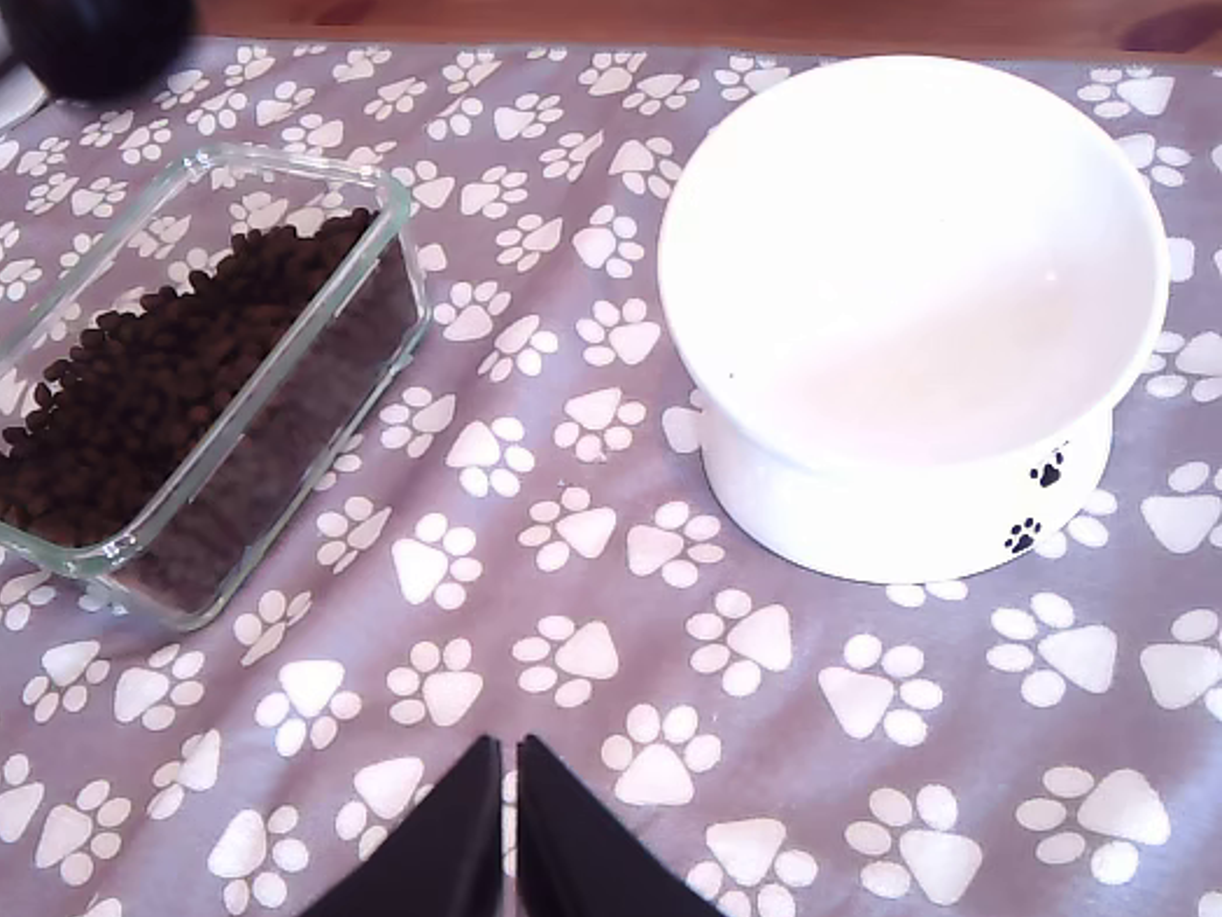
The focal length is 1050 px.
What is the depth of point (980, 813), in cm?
26.9
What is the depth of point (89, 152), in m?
0.581
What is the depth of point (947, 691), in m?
0.289
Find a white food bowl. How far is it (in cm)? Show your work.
Pixel: (919, 288)
Edges: (859, 62), (991, 565)
Size in pixels = √((991 − 859)² + (565 − 62)²) = 520 px
Actual size ≈ 14.9 cm
Depth = focal length × actual size / size in pixels = 1050 × 14.9 / 520 = 30.1 cm
